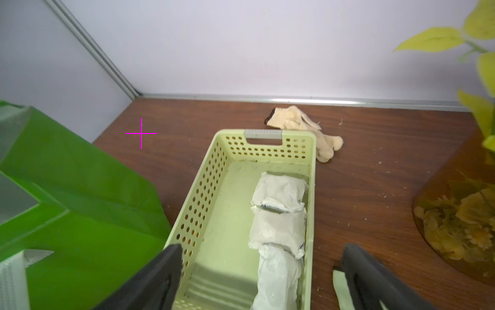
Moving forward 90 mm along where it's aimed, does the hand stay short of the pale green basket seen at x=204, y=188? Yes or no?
yes
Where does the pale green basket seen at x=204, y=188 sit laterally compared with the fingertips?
left: 100 mm
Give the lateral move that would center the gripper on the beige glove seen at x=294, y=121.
right: 104 mm
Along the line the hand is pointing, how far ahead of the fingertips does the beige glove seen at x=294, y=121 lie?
around 379 mm
